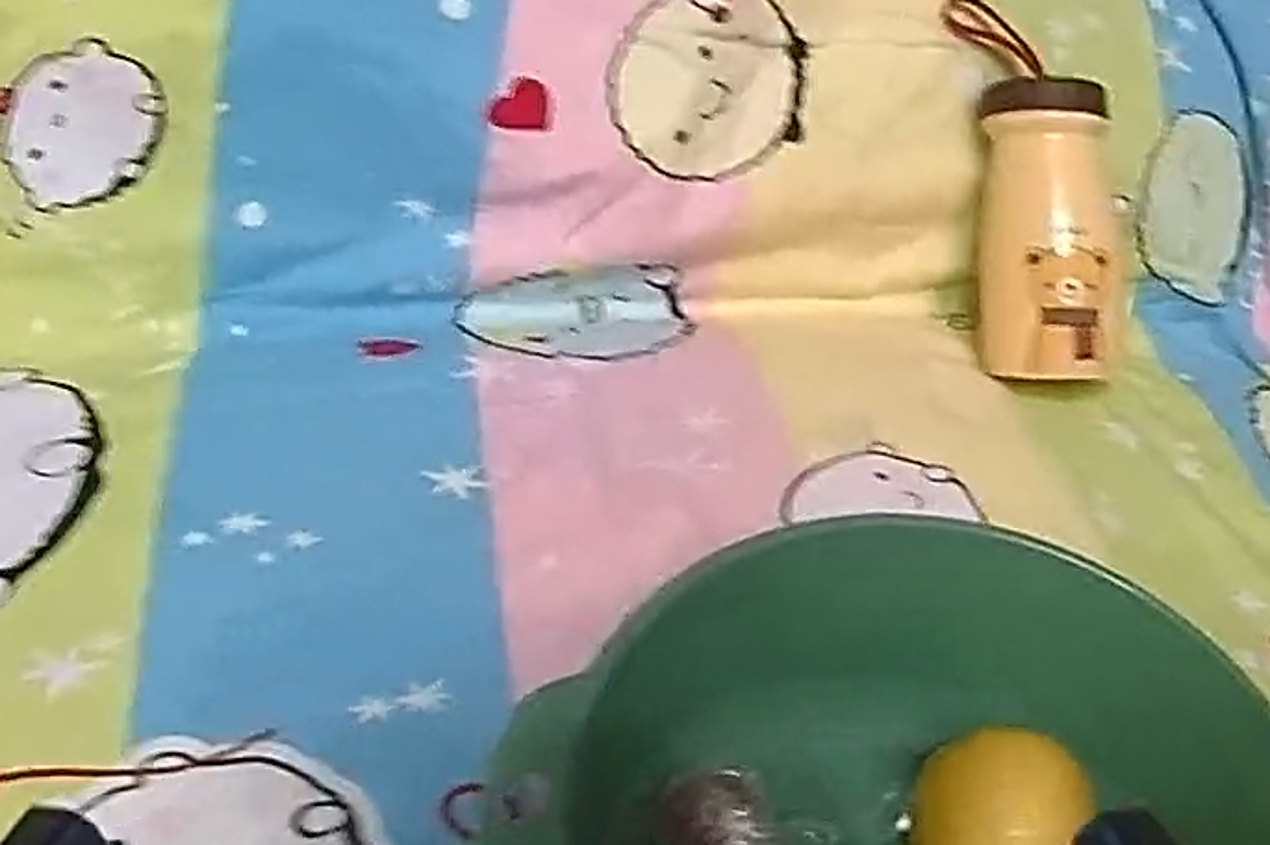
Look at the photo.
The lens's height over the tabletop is 28.0 centimetres.
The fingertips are 16.7 centimetres off the tabletop.
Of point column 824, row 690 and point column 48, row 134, point column 824, row 690 is lower.
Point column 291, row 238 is 2.5 centimetres above the tabletop.
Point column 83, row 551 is 0.0 centimetres above the tabletop.
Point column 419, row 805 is 0.0 centimetres above the tabletop.
